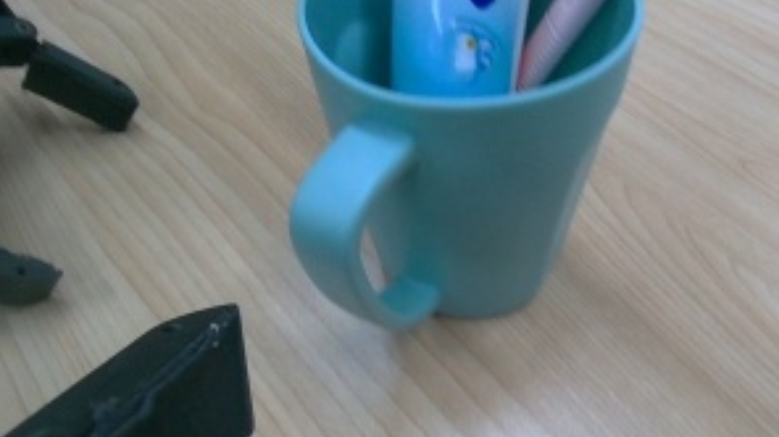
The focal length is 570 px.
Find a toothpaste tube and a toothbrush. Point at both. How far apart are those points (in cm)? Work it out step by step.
Toothpaste tube: pixel (456, 35), depth: about 14.6 cm
Toothbrush: pixel (561, 22), depth: about 15.8 cm
Gap across the image: about 3.0 cm
Depth gap = 15.8 - 14.6 = 1.2 cm
Distance = sqrt(gap across the image^2 + depth gap^2) = sqrt(3.0^2 + 1.2^2) = 3.2 cm
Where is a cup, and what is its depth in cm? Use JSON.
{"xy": [448, 177], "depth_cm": 13.6}
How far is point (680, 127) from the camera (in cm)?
26.4
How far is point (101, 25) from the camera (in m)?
0.312
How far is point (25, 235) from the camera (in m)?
0.229
